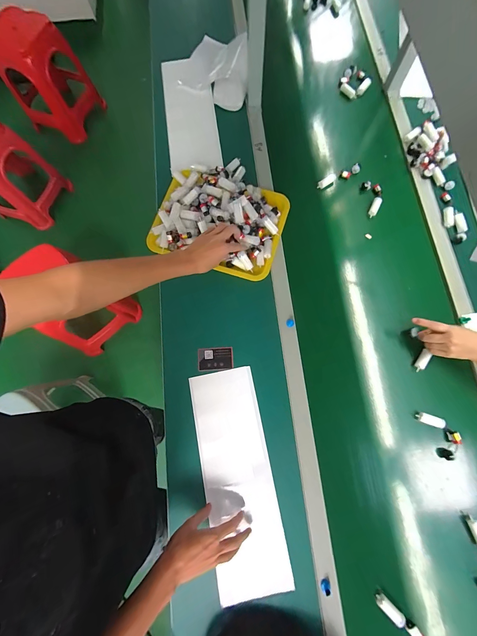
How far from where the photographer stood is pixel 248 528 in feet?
1.77

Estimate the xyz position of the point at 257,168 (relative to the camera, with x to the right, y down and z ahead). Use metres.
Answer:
(0.059, -0.471, 0.831)

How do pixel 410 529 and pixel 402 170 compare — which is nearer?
pixel 410 529

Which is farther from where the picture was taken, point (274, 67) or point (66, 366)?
point (66, 366)

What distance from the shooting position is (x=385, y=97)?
867 mm

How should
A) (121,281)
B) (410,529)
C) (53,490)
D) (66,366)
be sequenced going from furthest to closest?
(66,366) → (410,529) → (121,281) → (53,490)

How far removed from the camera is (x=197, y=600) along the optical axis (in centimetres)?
58.6

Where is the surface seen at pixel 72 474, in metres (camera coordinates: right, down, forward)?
(-0.189, 0.178, 0.301)

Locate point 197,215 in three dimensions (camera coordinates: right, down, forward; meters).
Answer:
(-0.101, -0.257, 0.660)

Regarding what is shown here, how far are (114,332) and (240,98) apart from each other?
3.752 feet

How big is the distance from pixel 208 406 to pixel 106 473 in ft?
0.94

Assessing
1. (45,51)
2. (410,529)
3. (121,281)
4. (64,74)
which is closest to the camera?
(121,281)

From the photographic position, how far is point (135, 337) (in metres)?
1.45

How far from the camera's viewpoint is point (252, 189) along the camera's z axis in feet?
2.32

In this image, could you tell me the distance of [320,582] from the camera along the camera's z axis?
526mm

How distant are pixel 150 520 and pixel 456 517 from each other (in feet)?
2.14

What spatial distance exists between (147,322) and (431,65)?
163.2 centimetres

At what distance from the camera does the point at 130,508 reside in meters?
0.37

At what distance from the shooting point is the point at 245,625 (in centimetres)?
49.8

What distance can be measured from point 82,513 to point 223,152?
952mm

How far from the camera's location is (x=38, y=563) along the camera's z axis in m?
0.22

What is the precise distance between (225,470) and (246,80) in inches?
42.65

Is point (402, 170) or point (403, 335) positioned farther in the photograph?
point (402, 170)
